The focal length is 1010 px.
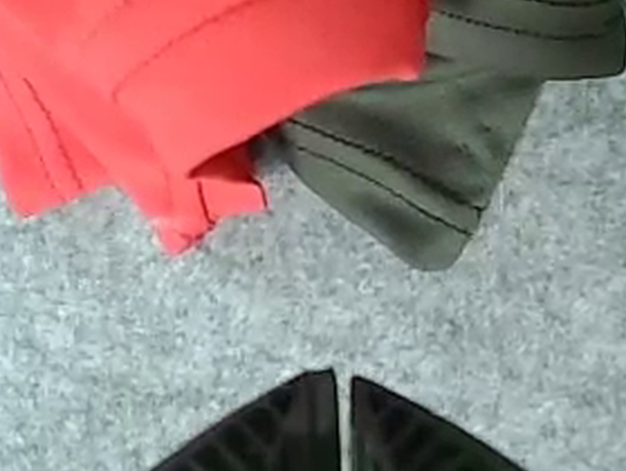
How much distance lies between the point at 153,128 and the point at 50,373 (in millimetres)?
127

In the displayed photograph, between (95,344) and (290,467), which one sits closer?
(290,467)

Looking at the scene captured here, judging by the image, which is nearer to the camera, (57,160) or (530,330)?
(530,330)

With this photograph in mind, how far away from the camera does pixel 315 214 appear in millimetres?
240

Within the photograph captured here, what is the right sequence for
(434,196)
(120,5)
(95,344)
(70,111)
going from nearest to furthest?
(120,5), (434,196), (70,111), (95,344)

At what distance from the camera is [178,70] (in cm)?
15.8

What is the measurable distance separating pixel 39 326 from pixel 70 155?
50 millimetres

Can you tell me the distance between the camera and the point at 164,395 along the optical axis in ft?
0.87

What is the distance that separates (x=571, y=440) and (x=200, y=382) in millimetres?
94

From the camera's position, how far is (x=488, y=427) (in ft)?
0.78

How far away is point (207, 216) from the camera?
229mm

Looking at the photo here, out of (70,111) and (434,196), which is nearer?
(434,196)

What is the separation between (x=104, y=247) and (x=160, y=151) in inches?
3.68

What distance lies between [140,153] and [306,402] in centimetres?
11.4

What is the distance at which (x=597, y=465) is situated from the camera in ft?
0.76

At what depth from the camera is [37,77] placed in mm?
244

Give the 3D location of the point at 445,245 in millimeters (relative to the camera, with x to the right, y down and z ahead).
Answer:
(29, 2, 219)

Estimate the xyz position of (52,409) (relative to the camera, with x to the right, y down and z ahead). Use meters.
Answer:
(-0.069, 0.047, 0.279)

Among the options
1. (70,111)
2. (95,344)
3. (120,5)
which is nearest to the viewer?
(120,5)

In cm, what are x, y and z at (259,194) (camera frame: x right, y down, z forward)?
(-1.1, -0.9, 21.8)

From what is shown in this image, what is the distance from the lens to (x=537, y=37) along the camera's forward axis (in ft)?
0.58

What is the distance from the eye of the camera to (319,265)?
9.56 inches

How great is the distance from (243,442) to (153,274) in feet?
0.47
